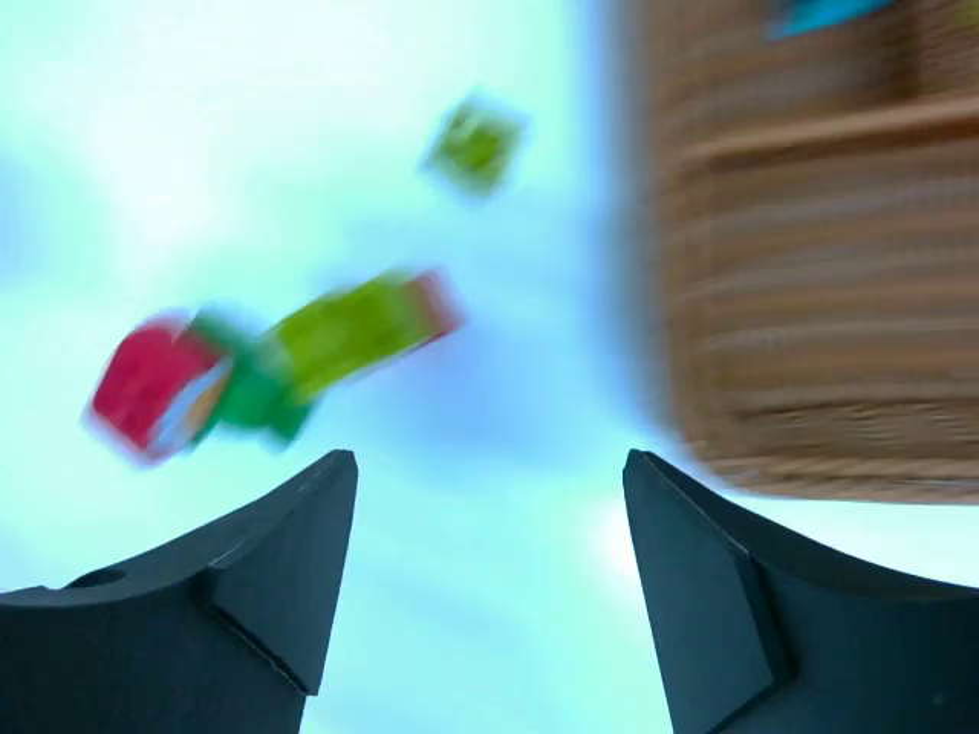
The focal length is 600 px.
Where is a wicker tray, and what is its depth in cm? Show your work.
Location: (817, 198)
Opposite edges: (812, 34), (812, 496)
Span in the image = 496 - 34 = 462 px
True span ≈ 17.9 cm
Depth = focal length * true span / span in the image = 600 * 17.9 / 462 = 23.2 cm
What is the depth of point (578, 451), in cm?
29.1
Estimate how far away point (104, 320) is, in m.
0.338
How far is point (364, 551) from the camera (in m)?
0.326
